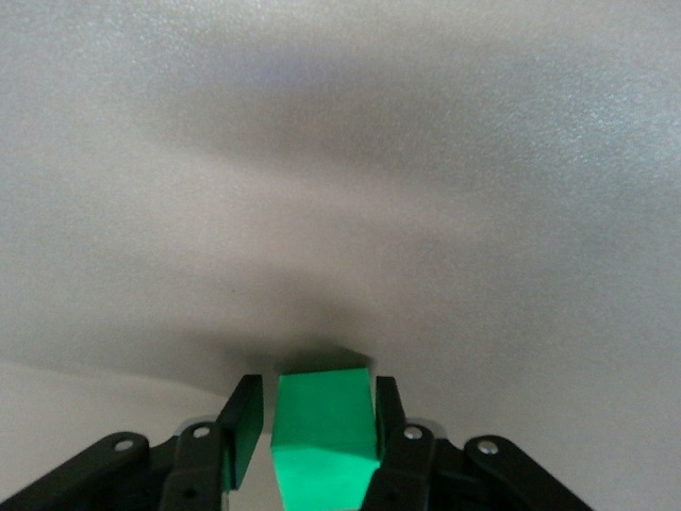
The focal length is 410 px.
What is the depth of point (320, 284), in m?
0.144
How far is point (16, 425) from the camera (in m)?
0.170
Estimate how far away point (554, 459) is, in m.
0.186
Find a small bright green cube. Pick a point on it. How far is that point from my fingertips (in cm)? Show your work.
Where the fingertips would meet: pixel (317, 415), depth ≈ 16.4 cm
Small bright green cube: pixel (325, 430), depth ≈ 13.5 cm
Forward = object depth − fingertip depth = 13.5 − 16.4 = -2.9 cm
Right of the fingertips ≈ 0.4 cm
Down from the fingertips ≈ -0.6 cm
Distance = √(forward² + right² + down²) = √((-2.9)² + 0.4² + (-0.6)²) = 3.0 cm
